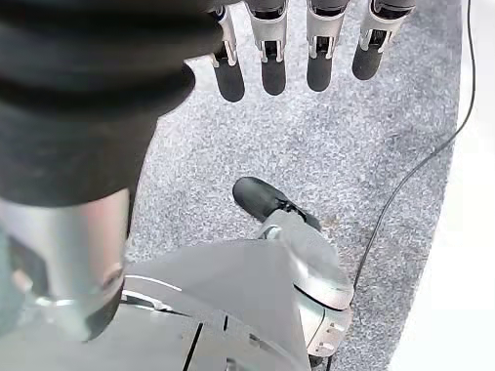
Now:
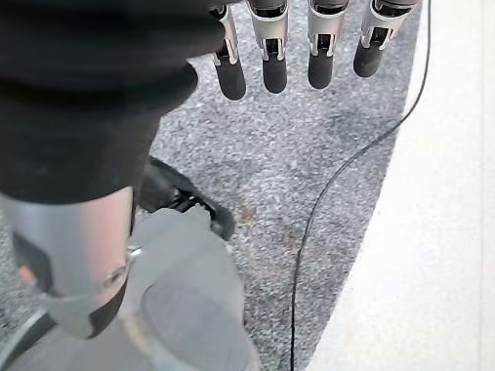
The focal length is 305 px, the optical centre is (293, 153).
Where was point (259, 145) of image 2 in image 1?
[333, 164]
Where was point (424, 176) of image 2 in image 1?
[486, 180]
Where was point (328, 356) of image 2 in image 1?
[413, 345]
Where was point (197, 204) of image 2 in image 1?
[292, 210]
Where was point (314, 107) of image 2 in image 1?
[375, 130]
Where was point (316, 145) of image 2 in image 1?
[380, 161]
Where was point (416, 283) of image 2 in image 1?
[492, 279]
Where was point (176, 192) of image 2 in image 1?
[276, 202]
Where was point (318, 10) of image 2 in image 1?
on the gripper
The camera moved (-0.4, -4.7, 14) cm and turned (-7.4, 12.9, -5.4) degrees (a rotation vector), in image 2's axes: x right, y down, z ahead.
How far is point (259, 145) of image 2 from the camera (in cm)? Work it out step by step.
Match in image 1: (333, 164)
Lens distortion: small
Without the rotation = (333, 164) rotated by (7.4, -12.9, 5.4) degrees = (265, 125)
Shift in y = 125 - 145 = -20 px
Pixels from centre = 125 - 153 = -28 px
Depth = (focal length · move down - pixels from centre · move ahead) / shift = (305 · (-4.7) - (-28) · 14) / (-20) = (-1433.5 - (-392)) / (-20) = -1041.5 / (-20) = 52.1 cm
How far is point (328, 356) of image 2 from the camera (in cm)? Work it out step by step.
Match in image 1: (413, 345)
Lens distortion: small
Without the rotation = (413, 345) rotated by (7.4, -12.9, 5.4) degrees = (319, 292)
Shift in y = 292 - 356 = -64 px
Pixels from centre = 292 - 153 = 139 px
Depth = (focal length · move down - pixels from centre · move ahead) / shift = (305 · (-4.7) - 139 · 14) / (-64) = (-1433.5 - 1946) / (-64) = -3379.5 / (-64) = 52.8 cm
